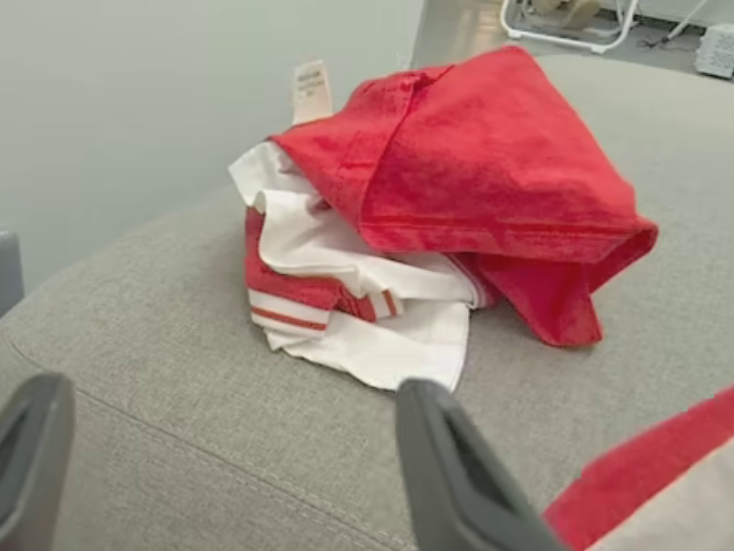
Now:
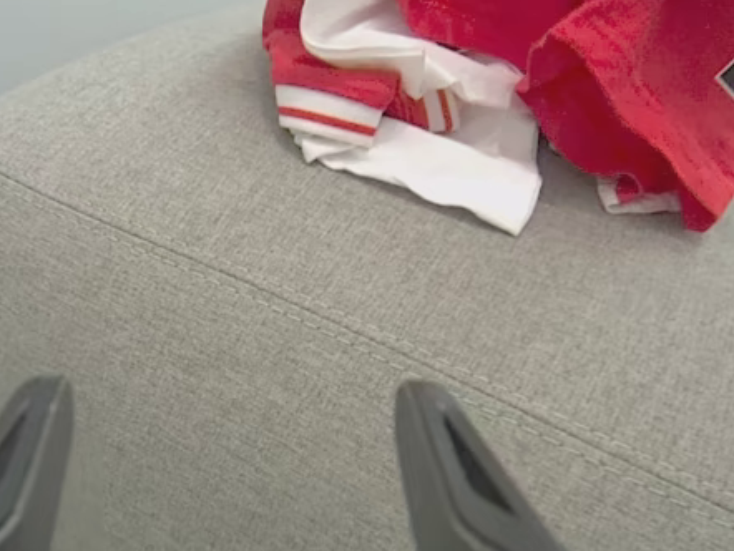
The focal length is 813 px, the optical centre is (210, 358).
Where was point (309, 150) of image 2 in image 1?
[273, 340]
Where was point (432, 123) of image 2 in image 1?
[378, 313]
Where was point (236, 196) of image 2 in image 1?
[212, 383]
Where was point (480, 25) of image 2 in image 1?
[408, 238]
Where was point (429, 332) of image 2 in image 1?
[358, 501]
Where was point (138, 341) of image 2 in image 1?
[134, 503]
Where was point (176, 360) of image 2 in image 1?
[163, 521]
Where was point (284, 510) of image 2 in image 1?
out of view
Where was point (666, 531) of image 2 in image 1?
out of view
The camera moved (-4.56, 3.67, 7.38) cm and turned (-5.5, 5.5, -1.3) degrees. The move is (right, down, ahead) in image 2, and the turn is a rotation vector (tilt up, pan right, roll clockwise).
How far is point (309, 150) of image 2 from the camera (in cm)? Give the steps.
Match in image 1: (273, 340)
Lens distortion: small
Without the rotation = (273, 340) rotated by (5.5, -5.5, 1.3) degrees = (196, 262)
Disparity in x = 196 − 309 = -113 px
Pixels from centre = 196 − 210 = -14 px
Depth = (focal length × move right − pixels from centre × move ahead) ÷ disparity = (813 × (-4.56) − (-14) × 7.38) ÷ (-113) = (-3707.28 − (-103.32)) ÷ (-113) = -3603.96 ÷ (-113) = 31.9 cm
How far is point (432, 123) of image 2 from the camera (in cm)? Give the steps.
Match in image 1: (378, 313)
Lens distortion: small
Without the rotation = (378, 313) rotated by (5.5, -5.5, 1.3) degrees = (301, 238)
Disparity in x = 301 − 432 = -131 px
Pixels from centre = 301 − 210 = 91 px
Depth = (focal length × move right − pixels from centre × move ahead) ÷ disparity = (813 × (-4.56) − 91 × 7.38) ÷ (-131) = (-3707.28 − 671.58) ÷ (-131) = -4378.86 ÷ (-131) = 33.4 cm
